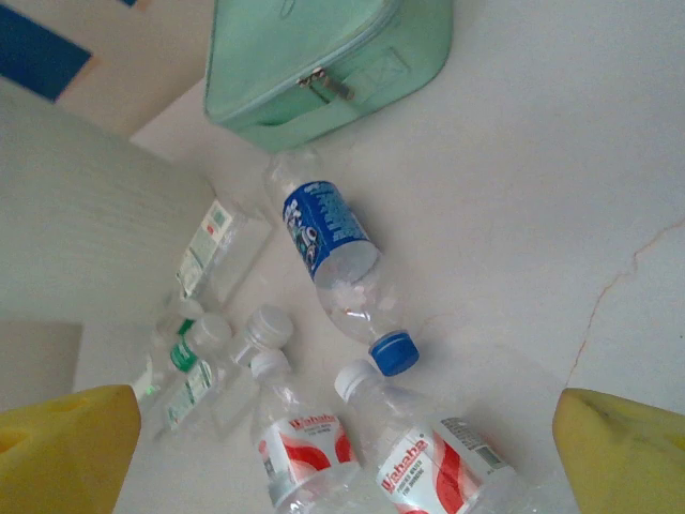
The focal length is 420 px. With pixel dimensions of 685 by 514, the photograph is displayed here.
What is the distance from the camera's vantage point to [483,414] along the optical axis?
0.910 feet

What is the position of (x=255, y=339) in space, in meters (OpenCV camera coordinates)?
(-0.076, 0.074, 0.376)

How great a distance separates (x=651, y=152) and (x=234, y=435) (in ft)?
1.388

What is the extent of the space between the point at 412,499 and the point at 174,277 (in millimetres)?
353

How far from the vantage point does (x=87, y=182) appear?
38.4cm

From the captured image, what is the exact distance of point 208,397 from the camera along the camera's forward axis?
0.384 metres

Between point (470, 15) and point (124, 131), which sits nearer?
point (470, 15)

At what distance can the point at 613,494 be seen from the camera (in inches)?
2.95

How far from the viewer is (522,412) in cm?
26.2

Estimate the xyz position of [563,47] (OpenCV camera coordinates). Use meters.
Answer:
(0.161, -0.151, 0.301)

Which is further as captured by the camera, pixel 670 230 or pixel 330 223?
pixel 330 223

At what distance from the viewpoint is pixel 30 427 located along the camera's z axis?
0.072 meters

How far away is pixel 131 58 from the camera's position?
2.201 feet

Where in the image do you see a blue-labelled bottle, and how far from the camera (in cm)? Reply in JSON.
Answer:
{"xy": [328, 229], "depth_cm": 33.3}

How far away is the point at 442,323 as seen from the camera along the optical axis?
311 millimetres

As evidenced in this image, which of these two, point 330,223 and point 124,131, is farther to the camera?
point 124,131

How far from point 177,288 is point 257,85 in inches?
9.51

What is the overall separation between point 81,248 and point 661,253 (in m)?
0.456

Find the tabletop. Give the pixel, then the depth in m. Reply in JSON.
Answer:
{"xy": [557, 214], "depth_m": 0.277}

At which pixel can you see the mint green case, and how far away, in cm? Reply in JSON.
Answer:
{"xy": [321, 55], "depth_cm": 33.9}
